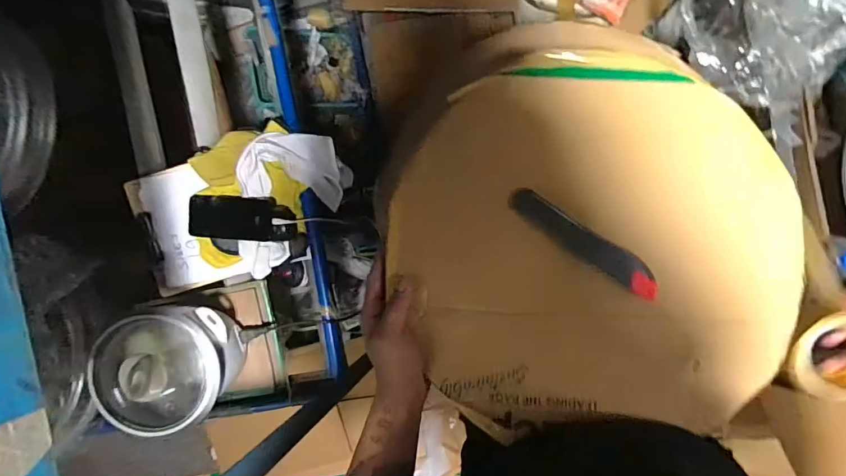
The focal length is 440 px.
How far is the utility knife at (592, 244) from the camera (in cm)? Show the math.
Edge pixels: (510, 197), (657, 289)
Physical size across the view ≈ 16.9 cm
Apparent size = sqrt((657 - 510)^2 + (289 - 197)^2) = 173 px
Distance from the camera = focal length * physical size / apparent size = 440 * 16.9 / 173 = 43.0 cm
